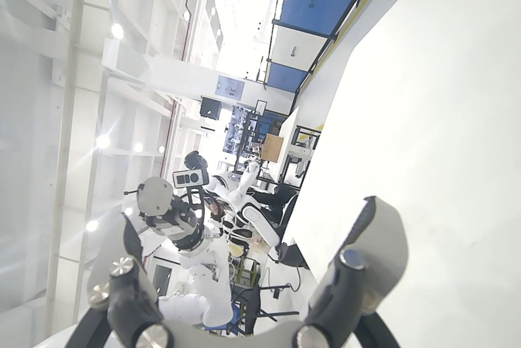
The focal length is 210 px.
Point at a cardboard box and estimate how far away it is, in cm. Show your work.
Location: (272, 145)
Opposite edges: (268, 160), (275, 135)
Apparent size = √((275 - 268)² + (160 - 135)²) = 26 px
Actual size ≈ 20.9 cm
Distance from the camera = focal length · actual size / apparent size = 210 · 20.9 / 26 = 168.8 cm
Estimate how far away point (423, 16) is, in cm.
31.3
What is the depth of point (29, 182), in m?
2.815
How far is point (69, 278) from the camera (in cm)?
330.3
